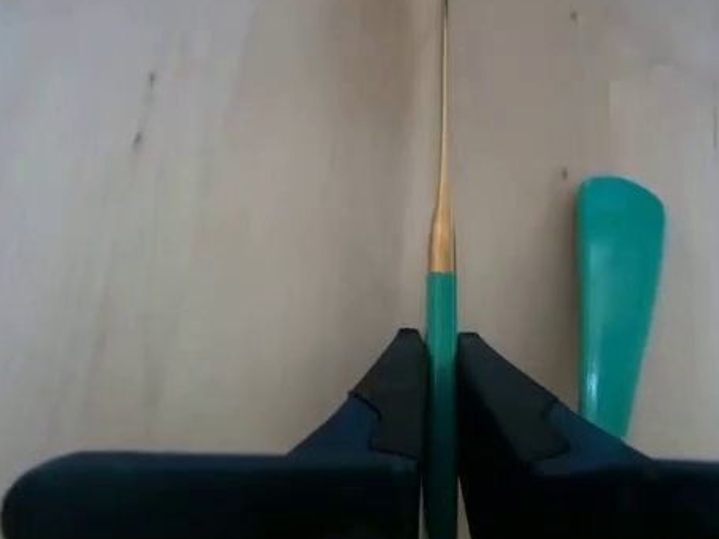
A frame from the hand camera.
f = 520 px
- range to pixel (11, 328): 9.7 cm
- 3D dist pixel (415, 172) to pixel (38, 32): 8.5 cm
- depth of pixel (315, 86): 10.8 cm
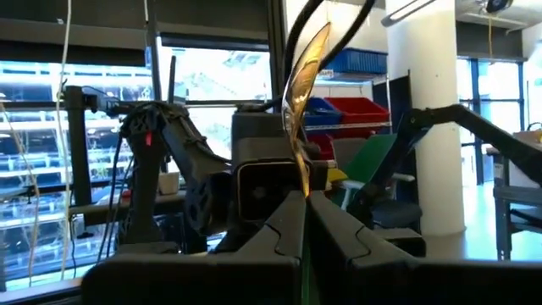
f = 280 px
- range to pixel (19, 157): 262.2 cm
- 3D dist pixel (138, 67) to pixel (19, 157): 144.0 cm
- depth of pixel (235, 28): 337.4 cm
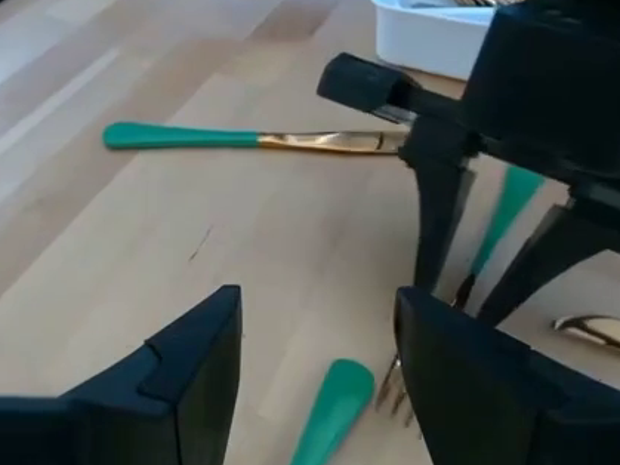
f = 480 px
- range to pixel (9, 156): 28.7 cm
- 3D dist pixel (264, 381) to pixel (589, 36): 16.8 cm
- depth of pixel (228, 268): 24.4 cm
